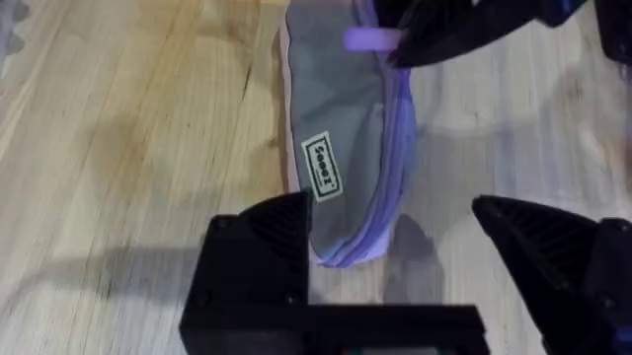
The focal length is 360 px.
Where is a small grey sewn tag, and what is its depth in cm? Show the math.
Pixel: (326, 178)
Endpoints: (313, 136), (330, 197)
Size in pixels = sqrt((330 - 313)^2 + (197 - 136)^2) = 63 px
Physical size: about 4.1 cm
Depth = focal length * physical size / size in pixels = 360 * 4.1 / 63 = 23.4 cm
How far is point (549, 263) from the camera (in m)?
0.164
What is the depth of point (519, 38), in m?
0.384
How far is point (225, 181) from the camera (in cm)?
25.9
